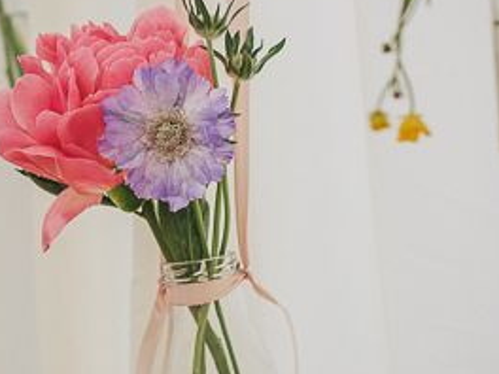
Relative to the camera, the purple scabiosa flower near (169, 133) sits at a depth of 952 mm.
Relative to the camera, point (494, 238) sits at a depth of 1071 mm.
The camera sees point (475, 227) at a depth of 1073 mm.
